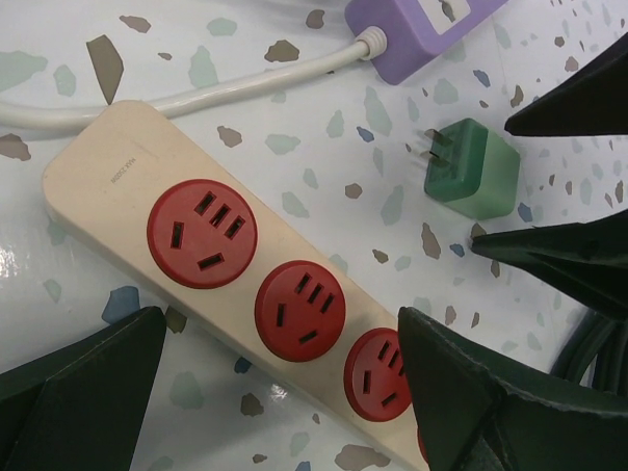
* **finger-to-cream power strip at x=132, y=188 gap (centimeters):** 7
* **required lateral move for the purple plastic power strip at x=416, y=42:** right
* **required lateral move for the green charger plug:** right
* **the green charger plug forward separation from fingertips along the approach axis (centimeters):** 9
* **tool tip to the purple plastic power strip at x=416, y=42 along axis (centimeters):** 12
